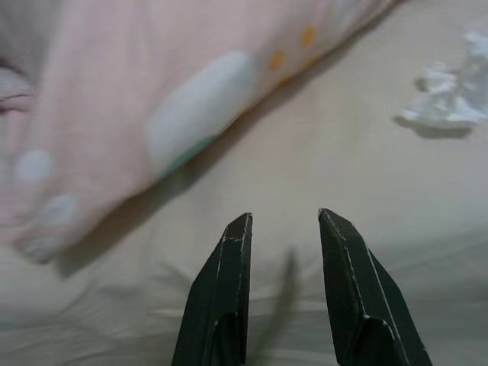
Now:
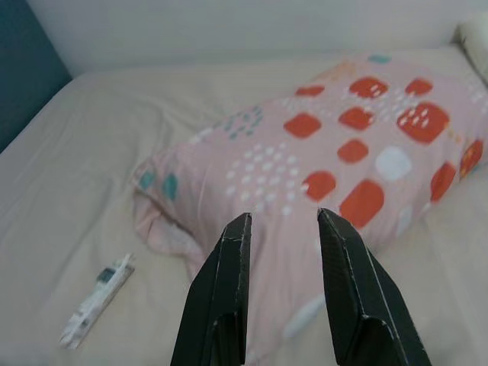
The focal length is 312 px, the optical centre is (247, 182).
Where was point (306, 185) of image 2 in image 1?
out of view
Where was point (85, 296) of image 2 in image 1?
out of view
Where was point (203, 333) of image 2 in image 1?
on the gripper
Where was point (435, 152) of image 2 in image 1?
out of view
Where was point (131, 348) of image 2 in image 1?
out of view
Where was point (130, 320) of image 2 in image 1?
out of view
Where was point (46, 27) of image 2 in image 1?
out of view
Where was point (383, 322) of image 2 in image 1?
on the gripper
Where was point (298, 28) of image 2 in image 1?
out of view
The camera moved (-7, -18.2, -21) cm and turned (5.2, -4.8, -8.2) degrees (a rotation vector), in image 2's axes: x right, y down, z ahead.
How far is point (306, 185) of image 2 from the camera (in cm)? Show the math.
In image 1: out of view, so can't triangulate
Depth ≈ 41.2 cm
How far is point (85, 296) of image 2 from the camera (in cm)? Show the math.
In image 1: out of view, so can't triangulate
Depth ≈ 45.7 cm
